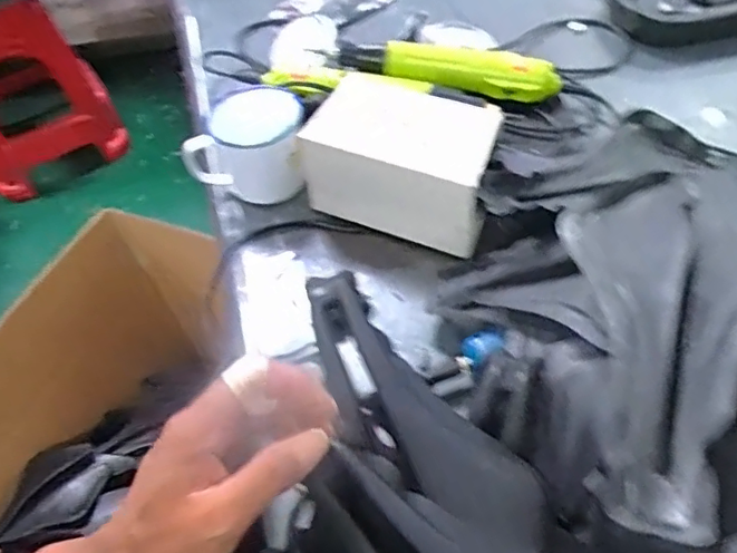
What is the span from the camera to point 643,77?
2.410ft

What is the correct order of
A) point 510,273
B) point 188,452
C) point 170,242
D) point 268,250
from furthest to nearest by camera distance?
point 170,242 → point 268,250 → point 510,273 → point 188,452

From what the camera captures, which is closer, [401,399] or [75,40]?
[401,399]

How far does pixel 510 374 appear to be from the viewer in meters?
0.405

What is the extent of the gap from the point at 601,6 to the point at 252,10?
53.9 cm

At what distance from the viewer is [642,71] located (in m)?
0.733

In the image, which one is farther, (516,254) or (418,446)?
(516,254)

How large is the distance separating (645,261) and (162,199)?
1.684 m

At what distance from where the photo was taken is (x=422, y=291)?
549mm

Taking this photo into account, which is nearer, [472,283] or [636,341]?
[636,341]

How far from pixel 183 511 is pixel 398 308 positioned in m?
0.303

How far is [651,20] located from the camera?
70.5cm

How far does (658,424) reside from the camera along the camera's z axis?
0.346 metres

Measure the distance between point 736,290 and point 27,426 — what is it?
1092mm

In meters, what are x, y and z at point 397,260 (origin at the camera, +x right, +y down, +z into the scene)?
(0.026, -0.014, 0.579)

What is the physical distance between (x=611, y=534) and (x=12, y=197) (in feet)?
6.390

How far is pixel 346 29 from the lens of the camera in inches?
32.36

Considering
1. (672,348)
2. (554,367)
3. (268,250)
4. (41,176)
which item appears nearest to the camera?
(672,348)

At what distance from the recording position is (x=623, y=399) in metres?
0.356

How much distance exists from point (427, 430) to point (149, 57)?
6.905 ft

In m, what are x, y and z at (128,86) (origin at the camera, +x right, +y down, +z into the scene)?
(-0.778, -0.618, 2.112)

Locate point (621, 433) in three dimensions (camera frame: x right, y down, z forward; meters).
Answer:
(0.136, 0.084, 0.346)

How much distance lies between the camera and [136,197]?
6.130 ft
